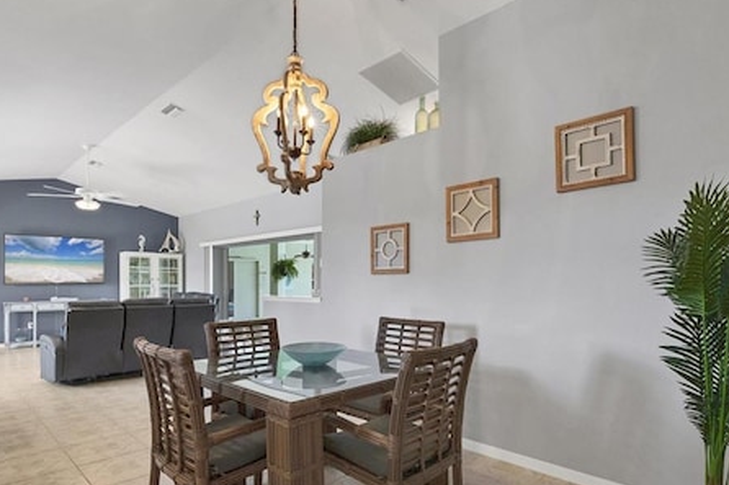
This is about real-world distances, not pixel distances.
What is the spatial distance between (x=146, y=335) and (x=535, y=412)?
177 inches

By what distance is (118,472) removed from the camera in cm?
252

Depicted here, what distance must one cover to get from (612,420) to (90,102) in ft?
17.5

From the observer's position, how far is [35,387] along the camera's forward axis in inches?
182

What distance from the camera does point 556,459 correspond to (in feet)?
8.29

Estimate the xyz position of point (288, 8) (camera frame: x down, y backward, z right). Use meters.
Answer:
(-1.78, -3.49, -0.59)

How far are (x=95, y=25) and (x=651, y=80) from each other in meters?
3.59

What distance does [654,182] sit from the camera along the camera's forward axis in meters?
2.32

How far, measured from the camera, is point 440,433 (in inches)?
72.4

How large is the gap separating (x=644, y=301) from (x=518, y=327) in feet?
2.38

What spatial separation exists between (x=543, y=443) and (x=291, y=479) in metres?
1.76

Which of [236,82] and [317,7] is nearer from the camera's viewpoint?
[317,7]

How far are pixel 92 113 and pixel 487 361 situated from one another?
4.86 meters

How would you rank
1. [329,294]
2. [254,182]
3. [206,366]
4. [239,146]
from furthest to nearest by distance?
1. [254,182]
2. [239,146]
3. [329,294]
4. [206,366]

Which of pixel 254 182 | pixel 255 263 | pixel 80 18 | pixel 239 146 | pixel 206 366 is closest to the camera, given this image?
pixel 206 366

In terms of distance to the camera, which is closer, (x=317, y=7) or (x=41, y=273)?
(x=317, y=7)

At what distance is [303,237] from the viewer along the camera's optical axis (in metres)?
6.64

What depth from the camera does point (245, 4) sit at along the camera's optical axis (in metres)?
3.38

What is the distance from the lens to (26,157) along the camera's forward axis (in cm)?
636

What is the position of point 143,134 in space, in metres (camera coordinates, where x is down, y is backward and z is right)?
(-1.39, -5.80, -2.93)

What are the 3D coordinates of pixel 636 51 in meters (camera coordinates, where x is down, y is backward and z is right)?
(-1.01, -2.44, 1.46)

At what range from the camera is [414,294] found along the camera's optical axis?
11.1ft

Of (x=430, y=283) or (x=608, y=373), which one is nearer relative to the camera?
(x=608, y=373)
